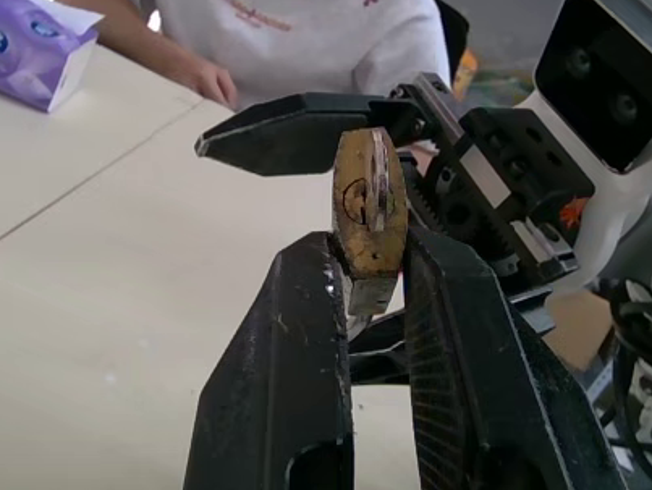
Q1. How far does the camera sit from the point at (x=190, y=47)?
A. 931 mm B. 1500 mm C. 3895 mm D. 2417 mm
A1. A

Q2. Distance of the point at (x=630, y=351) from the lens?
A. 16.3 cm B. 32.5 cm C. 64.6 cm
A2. B

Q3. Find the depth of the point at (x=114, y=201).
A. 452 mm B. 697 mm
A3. A

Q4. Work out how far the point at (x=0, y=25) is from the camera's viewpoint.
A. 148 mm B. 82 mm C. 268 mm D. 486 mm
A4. D

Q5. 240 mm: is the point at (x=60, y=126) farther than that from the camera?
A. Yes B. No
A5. A

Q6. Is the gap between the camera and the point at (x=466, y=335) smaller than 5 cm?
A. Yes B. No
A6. B

